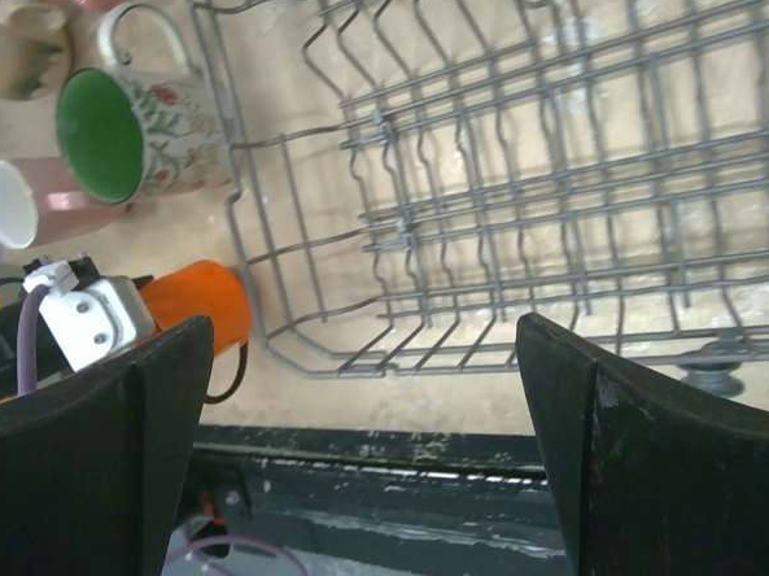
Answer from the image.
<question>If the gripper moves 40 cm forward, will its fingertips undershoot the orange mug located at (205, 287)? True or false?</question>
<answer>False.</answer>
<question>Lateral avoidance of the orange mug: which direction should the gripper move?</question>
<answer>right</answer>
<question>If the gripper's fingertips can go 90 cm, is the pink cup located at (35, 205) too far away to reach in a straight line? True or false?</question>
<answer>False.</answer>
